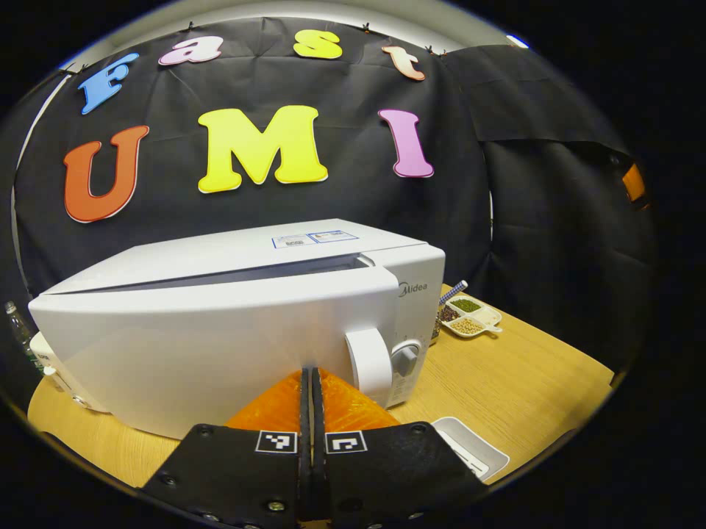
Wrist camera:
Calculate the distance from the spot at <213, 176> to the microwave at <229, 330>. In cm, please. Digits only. 53.2
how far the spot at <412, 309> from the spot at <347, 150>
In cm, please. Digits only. 60.1
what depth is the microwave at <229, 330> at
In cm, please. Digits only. 11.3
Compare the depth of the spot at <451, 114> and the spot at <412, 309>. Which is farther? spot at <451, 114>
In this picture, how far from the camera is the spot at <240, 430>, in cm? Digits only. 5.9
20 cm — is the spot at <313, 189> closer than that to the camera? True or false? false
